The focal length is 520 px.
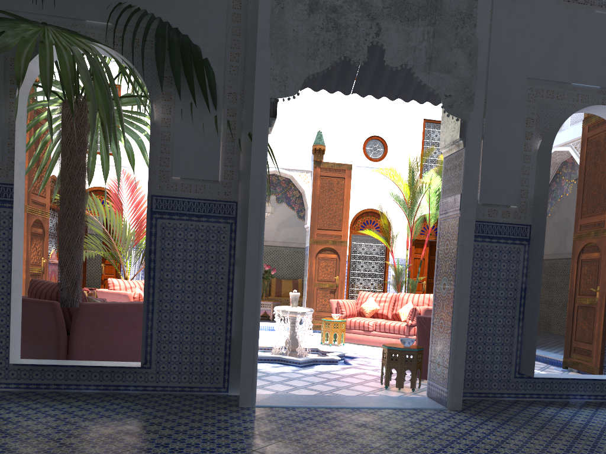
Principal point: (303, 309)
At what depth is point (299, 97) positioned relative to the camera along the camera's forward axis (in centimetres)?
752

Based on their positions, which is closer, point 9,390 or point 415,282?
point 9,390

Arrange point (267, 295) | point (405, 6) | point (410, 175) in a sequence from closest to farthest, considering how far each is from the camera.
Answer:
1. point (405, 6)
2. point (410, 175)
3. point (267, 295)

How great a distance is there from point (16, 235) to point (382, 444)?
2.10 m

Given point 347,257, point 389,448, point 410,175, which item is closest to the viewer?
point 389,448

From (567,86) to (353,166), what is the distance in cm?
465

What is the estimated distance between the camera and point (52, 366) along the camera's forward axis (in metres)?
2.83

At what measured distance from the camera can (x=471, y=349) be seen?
322 centimetres

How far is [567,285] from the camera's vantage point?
8.85 metres

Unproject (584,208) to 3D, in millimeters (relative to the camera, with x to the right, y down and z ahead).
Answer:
(2759, -978, 5071)

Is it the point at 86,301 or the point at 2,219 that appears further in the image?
the point at 86,301

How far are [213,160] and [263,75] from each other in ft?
1.75

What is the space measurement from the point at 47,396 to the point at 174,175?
136cm

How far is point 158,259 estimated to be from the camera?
288 centimetres

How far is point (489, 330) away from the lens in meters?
3.23

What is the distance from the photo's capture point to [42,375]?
2.82 metres

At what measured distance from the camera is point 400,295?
6.71 metres

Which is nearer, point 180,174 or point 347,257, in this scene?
point 180,174

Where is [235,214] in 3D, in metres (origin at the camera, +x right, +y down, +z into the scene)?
(-0.38, -0.53, 2.94)

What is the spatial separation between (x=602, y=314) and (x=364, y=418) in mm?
3232

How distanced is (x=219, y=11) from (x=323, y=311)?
205 inches

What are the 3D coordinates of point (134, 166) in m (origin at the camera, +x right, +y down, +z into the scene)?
(-1.37, -1.15, 4.20)

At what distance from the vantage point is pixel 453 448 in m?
2.22
